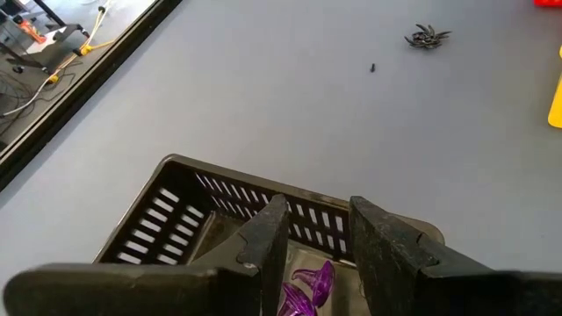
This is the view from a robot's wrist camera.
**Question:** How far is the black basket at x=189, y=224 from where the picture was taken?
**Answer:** 191 millimeters.

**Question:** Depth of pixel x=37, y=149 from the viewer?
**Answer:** 320 millimeters.

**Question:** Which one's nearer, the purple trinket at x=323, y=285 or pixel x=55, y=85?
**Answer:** The purple trinket at x=323, y=285.

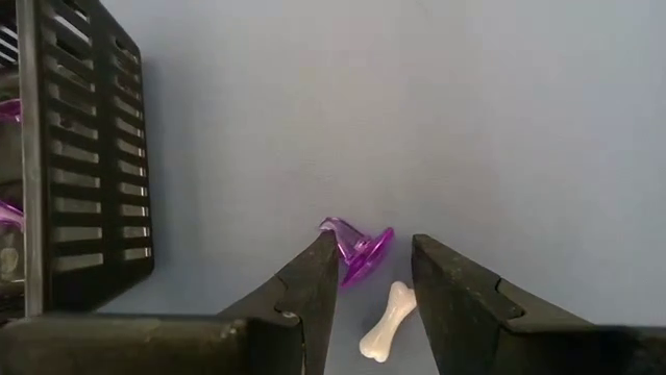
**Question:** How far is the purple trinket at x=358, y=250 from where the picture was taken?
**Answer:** 106 millimeters.

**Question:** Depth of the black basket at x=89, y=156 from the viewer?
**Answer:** 86 millimeters.

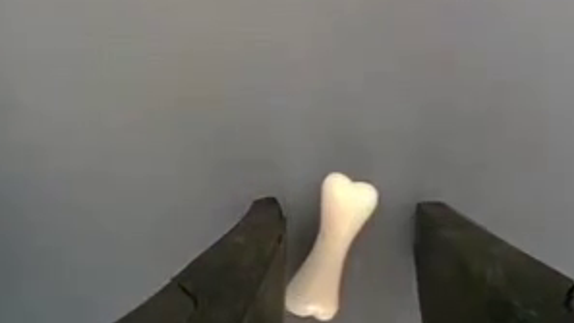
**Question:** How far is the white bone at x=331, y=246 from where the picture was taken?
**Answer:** 107 millimeters.

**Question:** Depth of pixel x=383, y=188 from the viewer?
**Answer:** 110 millimeters.

